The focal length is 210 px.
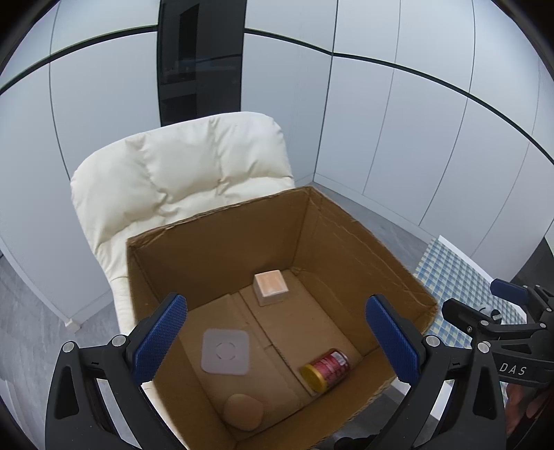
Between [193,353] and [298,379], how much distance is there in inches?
7.37

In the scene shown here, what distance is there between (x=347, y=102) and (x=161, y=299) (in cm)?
144.6

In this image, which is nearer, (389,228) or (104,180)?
(104,180)

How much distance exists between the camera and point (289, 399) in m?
0.270

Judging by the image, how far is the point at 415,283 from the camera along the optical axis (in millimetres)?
221

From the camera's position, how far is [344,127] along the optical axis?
126.5 centimetres

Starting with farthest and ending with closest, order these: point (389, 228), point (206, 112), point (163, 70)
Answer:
1. point (389, 228)
2. point (206, 112)
3. point (163, 70)

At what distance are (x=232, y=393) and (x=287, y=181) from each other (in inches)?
18.50

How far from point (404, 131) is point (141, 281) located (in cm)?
138.7

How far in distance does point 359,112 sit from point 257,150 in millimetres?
1060

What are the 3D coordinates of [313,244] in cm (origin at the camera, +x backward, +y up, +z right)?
(-39.4, -2.1, 7.1)

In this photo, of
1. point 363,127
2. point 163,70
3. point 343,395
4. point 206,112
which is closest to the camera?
point 343,395

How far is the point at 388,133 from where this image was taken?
1.078 metres

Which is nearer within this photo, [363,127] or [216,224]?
[216,224]

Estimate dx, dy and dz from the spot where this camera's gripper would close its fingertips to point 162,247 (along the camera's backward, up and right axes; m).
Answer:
(-0.119, 0.017, -0.146)

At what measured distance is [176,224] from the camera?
0.245 metres

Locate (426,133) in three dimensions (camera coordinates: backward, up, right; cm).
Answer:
(-89.8, 58.2, 87.4)

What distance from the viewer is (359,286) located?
320mm

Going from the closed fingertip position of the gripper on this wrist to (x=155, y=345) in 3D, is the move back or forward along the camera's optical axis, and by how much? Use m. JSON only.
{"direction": "back", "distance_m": 0.060}

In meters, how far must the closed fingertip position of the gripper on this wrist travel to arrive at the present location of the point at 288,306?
0.302

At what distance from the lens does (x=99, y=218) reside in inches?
11.13

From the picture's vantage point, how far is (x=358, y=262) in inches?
12.17

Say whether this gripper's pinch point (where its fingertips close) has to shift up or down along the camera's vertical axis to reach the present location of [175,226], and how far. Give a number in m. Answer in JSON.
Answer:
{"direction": "up", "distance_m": 0.044}

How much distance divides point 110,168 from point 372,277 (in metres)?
0.492

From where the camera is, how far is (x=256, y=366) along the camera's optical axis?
31.1 centimetres

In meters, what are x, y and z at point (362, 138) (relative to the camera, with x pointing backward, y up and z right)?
(-1.220, 0.626, 0.571)

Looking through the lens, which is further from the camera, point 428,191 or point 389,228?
point 389,228
